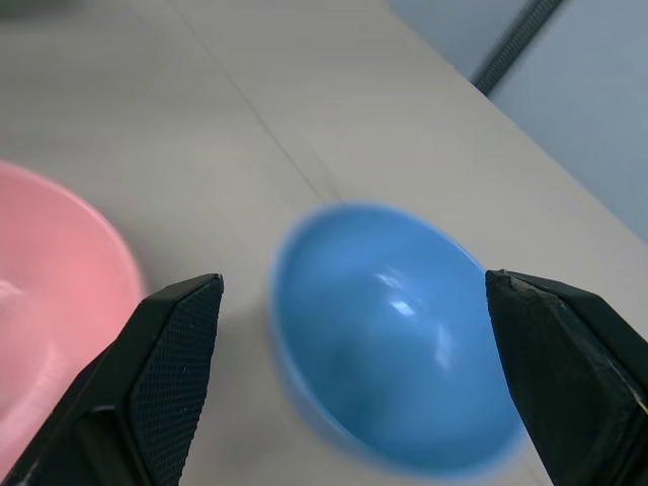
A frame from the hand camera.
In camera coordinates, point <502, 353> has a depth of nine centimetres.
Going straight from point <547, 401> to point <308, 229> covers fifteen centimetres.
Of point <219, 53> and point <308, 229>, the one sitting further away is point <219, 53>.
